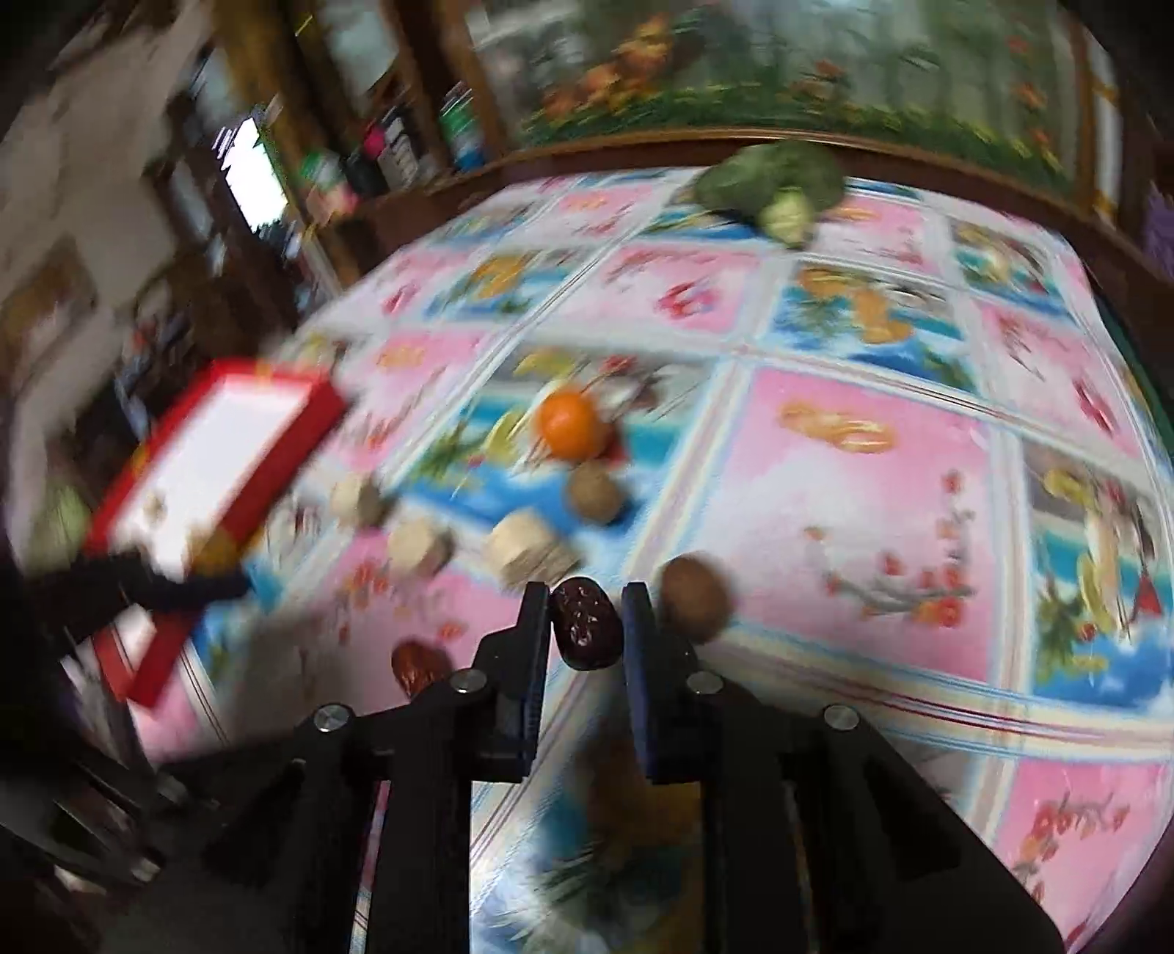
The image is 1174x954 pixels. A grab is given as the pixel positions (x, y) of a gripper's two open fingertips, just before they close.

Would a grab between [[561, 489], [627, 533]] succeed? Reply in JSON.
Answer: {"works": true}

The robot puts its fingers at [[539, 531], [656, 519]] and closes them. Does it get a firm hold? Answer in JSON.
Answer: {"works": false, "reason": "blocked"}

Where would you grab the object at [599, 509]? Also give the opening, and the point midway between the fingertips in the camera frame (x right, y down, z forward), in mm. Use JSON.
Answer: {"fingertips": [[542, 484], [666, 522]], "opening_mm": 55, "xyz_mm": [7, 7, 172]}

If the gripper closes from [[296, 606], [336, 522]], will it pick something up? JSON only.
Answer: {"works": false, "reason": "finger_hits_object"}

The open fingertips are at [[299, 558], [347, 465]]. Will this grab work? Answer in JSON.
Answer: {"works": false, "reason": "misses"}

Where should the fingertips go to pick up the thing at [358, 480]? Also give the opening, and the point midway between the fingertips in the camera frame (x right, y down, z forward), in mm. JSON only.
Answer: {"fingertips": [[331, 547], [399, 478]], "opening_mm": 48, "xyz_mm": [-104, 13, 200]}

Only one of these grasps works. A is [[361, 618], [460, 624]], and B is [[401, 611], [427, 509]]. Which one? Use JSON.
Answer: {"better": "B", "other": "misses"}

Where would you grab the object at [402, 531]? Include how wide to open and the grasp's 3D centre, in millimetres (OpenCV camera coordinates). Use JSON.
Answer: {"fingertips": [[385, 591], [461, 517]], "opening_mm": 45, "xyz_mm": [-66, 29, 178]}

